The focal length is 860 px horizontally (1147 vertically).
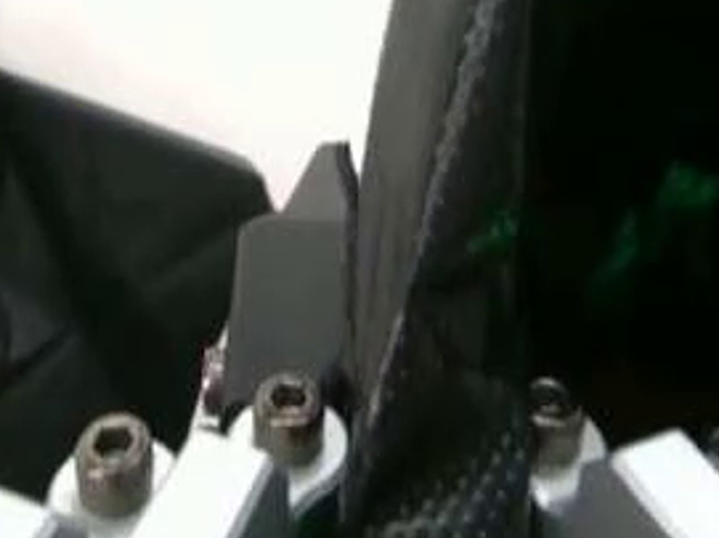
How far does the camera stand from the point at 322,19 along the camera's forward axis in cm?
67.2

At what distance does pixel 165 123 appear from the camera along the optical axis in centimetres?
53.6

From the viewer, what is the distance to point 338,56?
2.235 feet

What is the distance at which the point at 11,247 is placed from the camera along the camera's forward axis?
0.434m

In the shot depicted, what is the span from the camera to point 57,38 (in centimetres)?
48.6

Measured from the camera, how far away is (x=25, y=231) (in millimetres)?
440

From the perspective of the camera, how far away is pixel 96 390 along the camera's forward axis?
0.456 m

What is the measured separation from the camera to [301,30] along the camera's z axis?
25.69 inches
